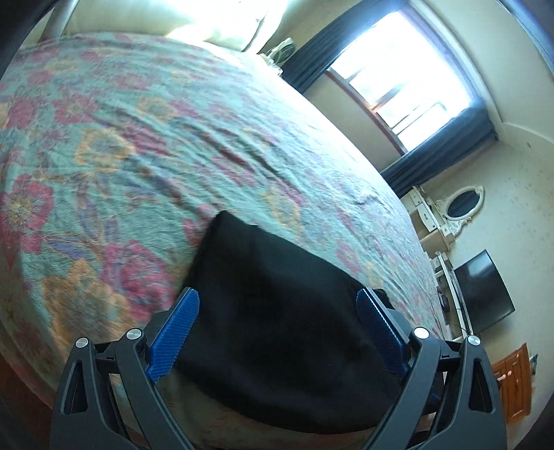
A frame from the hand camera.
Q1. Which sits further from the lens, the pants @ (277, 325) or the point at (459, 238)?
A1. point at (459, 238)

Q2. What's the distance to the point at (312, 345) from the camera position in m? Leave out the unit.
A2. 0.214

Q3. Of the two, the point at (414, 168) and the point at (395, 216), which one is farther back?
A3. point at (414, 168)

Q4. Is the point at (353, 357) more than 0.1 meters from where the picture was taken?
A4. Yes.

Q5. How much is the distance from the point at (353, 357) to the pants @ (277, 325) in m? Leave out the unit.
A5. 0.130

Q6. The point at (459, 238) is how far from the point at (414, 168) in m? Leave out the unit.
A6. 1.319

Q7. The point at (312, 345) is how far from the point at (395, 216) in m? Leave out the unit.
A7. 1.160

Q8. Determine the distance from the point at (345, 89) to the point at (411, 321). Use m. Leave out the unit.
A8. 3.157

